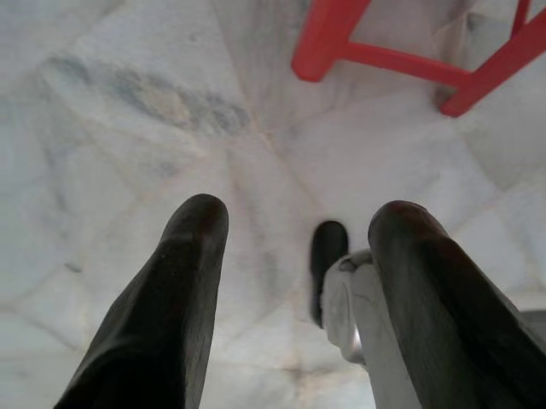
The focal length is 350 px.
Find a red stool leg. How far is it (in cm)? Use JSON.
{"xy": [333, 19], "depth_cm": 45.4}
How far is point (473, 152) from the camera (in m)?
0.644
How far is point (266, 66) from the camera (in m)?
0.634
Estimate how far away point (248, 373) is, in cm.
63.6
